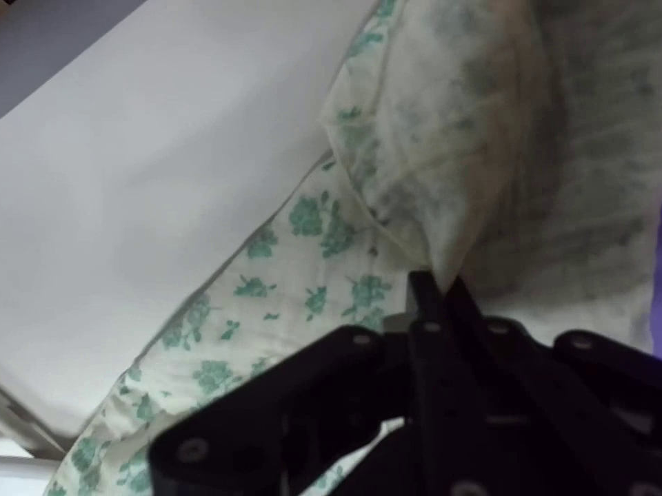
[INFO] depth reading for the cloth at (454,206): 6.1 inches
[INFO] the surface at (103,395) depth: 9.0 inches
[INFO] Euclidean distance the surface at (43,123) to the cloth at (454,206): 6.4 inches
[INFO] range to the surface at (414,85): 5.8 inches
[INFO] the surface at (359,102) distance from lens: 6.1 inches
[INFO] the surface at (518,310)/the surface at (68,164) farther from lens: the surface at (68,164)
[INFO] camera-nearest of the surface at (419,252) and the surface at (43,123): the surface at (419,252)
